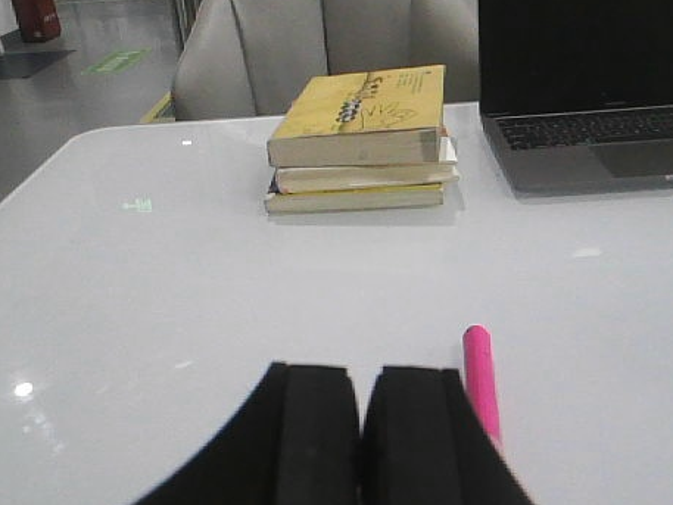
more distant: the spot at pixel 667,265 or the spot at pixel 264,153	the spot at pixel 264,153
camera depth of the spot at pixel 560,49	771 mm
the spot at pixel 333,146 distance from viewpoint	609 mm
